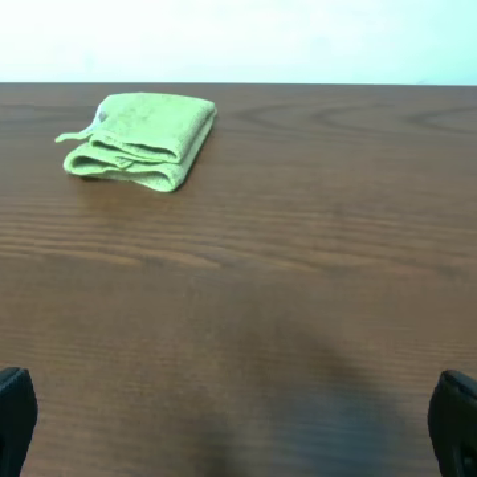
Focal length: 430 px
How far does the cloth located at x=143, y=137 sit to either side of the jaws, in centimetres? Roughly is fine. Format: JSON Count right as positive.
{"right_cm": -8}
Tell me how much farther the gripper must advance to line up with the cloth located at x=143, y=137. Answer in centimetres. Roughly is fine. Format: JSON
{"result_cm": 33}
